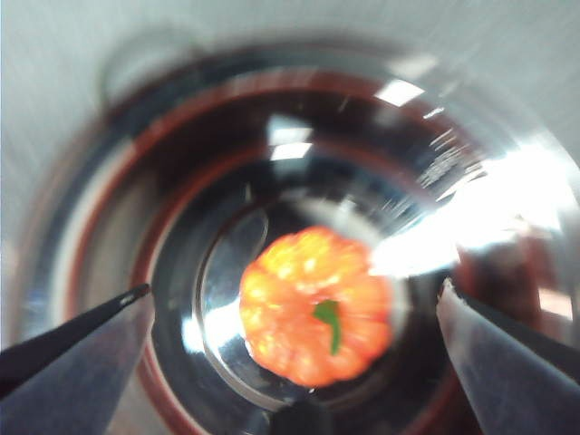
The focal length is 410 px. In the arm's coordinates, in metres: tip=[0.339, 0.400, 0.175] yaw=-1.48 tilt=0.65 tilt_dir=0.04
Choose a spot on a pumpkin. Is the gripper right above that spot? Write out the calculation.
Pumpkin: at (315, 305)
Where the gripper would land: (290, 306)
Offset right in the image ~ 0.012 m
Offset up in the image ~ 0.001 m
Image right, in the arm's axes = (cos(yaw), sin(yaw)) = (cos(-1.48), sin(-1.48)) = (0.091, -0.996)
Image up, in the arm's axes = (-sin(yaw), cos(yaw)) = (0.996, 0.091)
Move = offset right * image right + offset up * image up = 0.012 * (0.091, -0.996) + 0.001 * (0.996, 0.091) = (0.002, -0.012) m
Target = tip + move = (0.339, 0.400) + (0.002, -0.012) = (0.341, 0.388) m
Distance to move = sqrt(0.002**2 + (-0.012)**2) = 0.012 m
Lined up (within 0.02 m)? 0.012 < 0.02, so yes
